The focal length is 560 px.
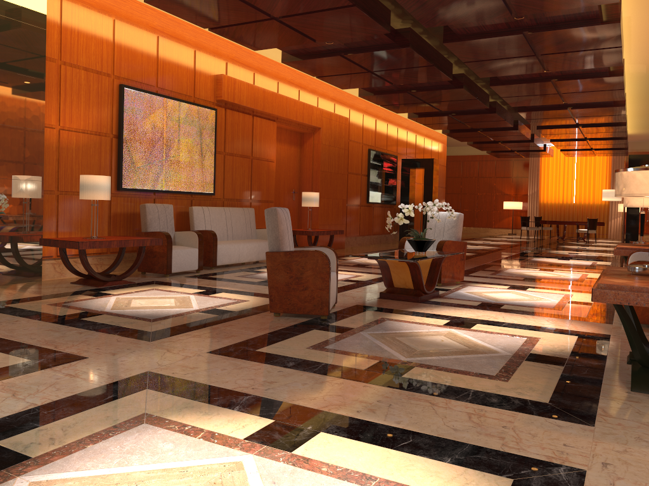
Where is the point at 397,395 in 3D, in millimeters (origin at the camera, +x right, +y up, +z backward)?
(383, -916, -2941)

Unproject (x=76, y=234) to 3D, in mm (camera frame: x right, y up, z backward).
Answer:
(-3164, -177, -7162)

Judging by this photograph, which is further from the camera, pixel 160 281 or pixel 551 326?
pixel 160 281

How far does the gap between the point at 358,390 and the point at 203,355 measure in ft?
3.73

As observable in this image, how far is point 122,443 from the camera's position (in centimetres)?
226

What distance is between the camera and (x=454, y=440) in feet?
7.79

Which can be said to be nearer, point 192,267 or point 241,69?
point 192,267

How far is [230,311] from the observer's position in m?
5.12

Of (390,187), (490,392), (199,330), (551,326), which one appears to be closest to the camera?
(490,392)

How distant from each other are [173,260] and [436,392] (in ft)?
16.9

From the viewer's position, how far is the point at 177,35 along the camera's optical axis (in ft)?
28.3

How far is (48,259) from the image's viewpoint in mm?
6883

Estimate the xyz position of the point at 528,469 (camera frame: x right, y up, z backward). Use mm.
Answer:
(773, -945, -2125)

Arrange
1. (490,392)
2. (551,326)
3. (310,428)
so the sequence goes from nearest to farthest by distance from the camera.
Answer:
(310,428) → (490,392) → (551,326)

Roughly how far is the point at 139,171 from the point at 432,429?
21.3 feet

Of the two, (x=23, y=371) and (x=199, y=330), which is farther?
(x=199, y=330)

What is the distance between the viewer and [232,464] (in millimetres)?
2101

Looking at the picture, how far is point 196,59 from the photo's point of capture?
9.00m

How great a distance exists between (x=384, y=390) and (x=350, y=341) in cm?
110

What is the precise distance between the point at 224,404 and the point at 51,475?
2.91ft

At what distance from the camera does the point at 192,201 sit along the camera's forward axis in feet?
29.7

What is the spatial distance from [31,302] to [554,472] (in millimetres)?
4814

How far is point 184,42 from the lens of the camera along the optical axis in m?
8.77
